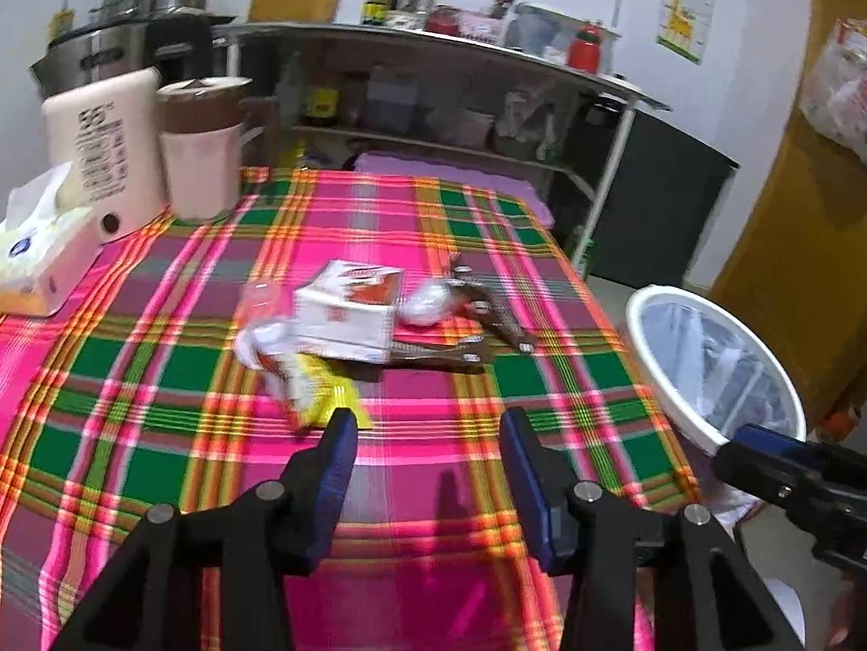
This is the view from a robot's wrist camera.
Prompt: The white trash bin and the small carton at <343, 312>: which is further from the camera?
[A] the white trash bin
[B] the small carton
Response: [A] the white trash bin

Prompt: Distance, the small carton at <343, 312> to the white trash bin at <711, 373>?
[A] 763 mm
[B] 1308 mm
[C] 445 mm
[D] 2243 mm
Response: [C] 445 mm

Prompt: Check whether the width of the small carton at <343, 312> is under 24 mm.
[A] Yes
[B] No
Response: [B] No

